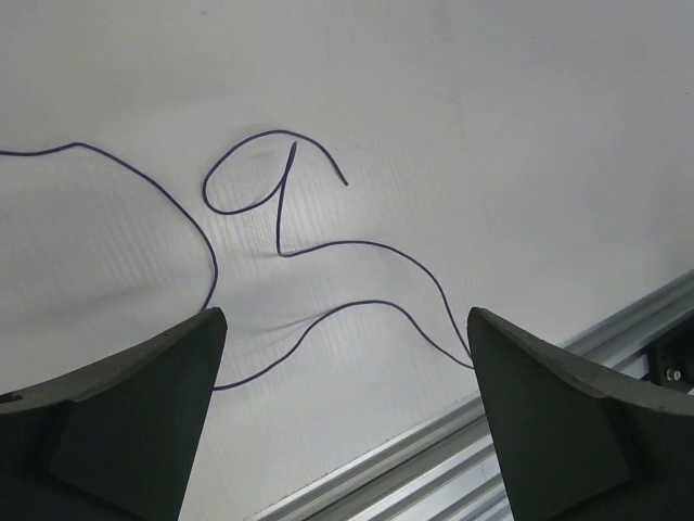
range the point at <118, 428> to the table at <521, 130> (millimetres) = 348
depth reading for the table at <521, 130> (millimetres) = 342
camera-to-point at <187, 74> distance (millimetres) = 240
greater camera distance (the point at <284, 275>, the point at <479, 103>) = point at <479, 103>
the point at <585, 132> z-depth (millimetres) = 372
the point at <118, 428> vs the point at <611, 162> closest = point at <118, 428>
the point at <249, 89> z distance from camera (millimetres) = 255
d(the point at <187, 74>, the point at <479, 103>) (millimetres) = 210
